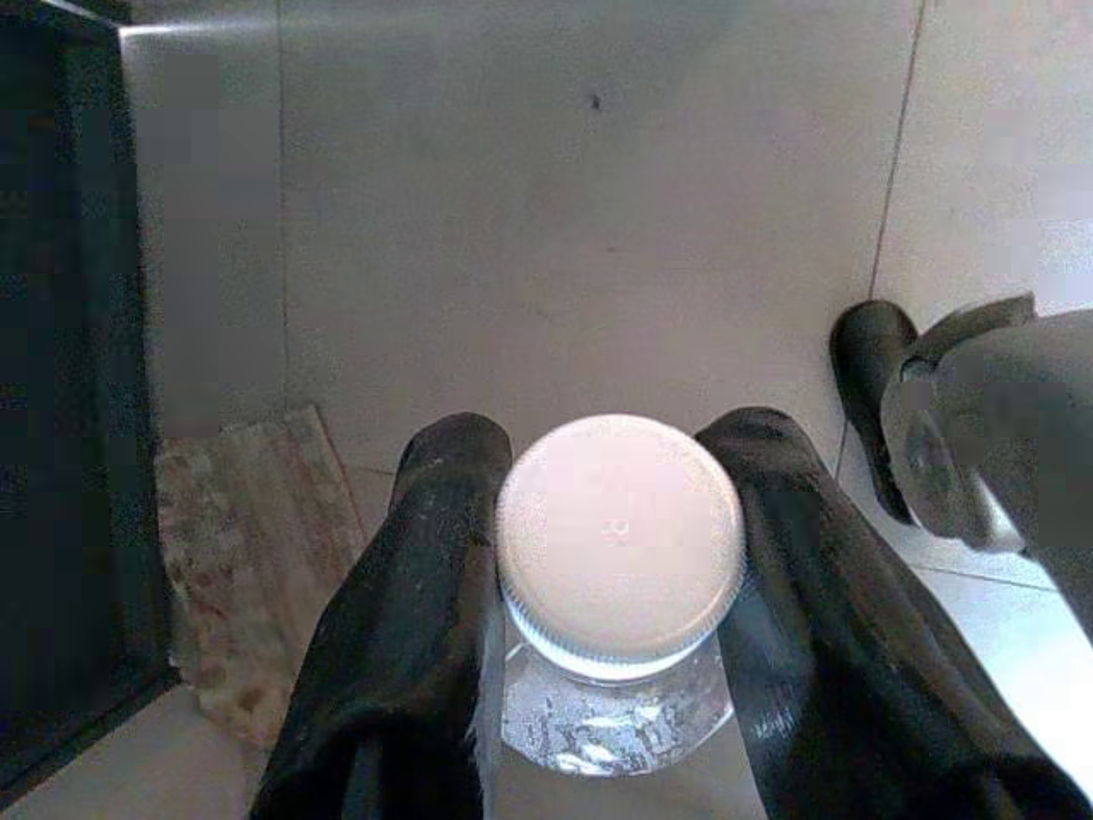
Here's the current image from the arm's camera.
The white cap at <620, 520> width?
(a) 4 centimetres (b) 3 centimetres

(b)

